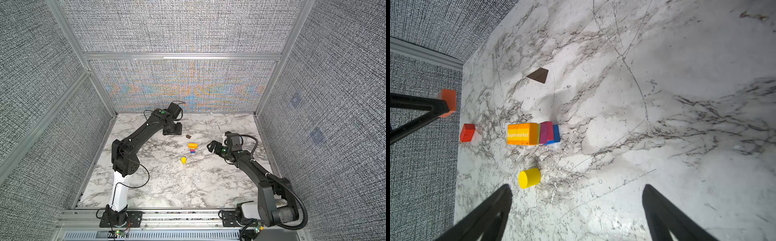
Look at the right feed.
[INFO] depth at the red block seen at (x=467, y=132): 48.6 cm
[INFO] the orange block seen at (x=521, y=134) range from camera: 18.6 cm
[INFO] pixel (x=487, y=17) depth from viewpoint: 47.3 cm
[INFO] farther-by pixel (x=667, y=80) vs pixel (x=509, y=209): 6.4 cm
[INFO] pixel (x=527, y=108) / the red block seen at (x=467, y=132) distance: 33.5 cm
